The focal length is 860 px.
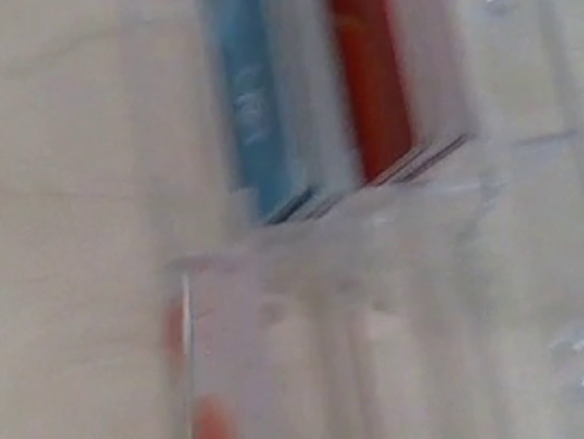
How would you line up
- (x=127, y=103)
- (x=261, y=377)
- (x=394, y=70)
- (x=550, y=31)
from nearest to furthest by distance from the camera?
(x=394, y=70), (x=261, y=377), (x=127, y=103), (x=550, y=31)

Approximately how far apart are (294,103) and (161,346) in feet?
0.327

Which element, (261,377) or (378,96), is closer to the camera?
(378,96)

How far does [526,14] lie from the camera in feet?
1.063

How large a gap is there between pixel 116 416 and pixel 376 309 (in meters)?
0.092

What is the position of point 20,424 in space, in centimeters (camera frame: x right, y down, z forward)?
(-8.7, 6.6, 26.3)

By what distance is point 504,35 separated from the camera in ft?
1.052

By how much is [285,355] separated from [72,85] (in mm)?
121

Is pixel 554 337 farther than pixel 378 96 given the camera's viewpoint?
Yes

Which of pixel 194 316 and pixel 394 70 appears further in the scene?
pixel 194 316

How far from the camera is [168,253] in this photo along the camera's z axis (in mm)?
285

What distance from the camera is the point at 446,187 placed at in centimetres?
30.1

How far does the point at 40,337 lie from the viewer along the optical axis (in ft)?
0.892

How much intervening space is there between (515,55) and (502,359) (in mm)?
109

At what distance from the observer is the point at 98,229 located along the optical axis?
0.285 metres

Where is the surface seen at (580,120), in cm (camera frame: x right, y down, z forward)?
(9.8, -3.3, 31.4)

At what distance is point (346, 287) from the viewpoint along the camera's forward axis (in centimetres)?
28.7

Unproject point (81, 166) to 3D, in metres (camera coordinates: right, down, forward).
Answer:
(-0.073, -0.018, 0.291)

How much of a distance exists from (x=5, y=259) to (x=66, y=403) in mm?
53

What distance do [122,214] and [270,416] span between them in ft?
0.275

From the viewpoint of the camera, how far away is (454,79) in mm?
204

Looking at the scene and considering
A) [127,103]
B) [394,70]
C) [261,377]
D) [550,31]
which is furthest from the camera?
[550,31]

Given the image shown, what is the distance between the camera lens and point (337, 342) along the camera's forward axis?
0.923 feet
